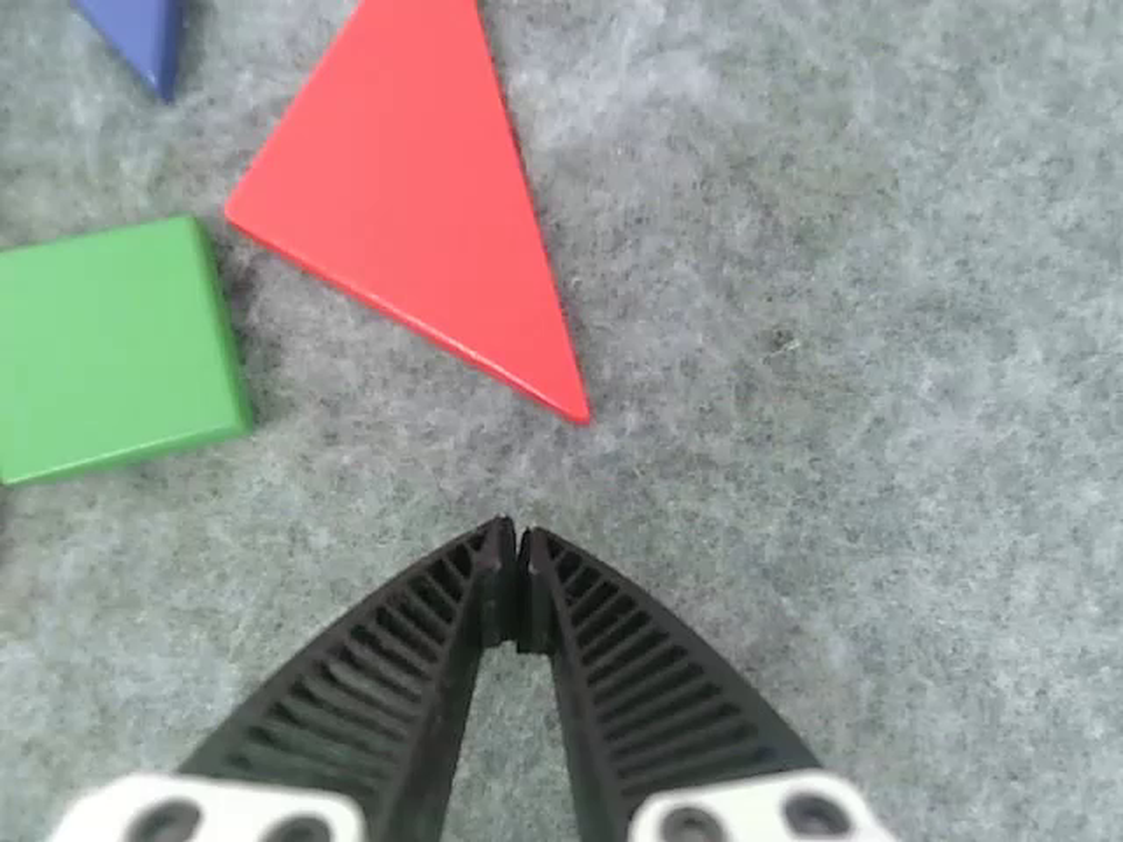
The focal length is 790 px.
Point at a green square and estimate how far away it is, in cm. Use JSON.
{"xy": [111, 342], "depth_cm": 11.9}
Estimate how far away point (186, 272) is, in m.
0.121
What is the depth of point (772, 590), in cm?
13.9
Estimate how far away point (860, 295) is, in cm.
14.5
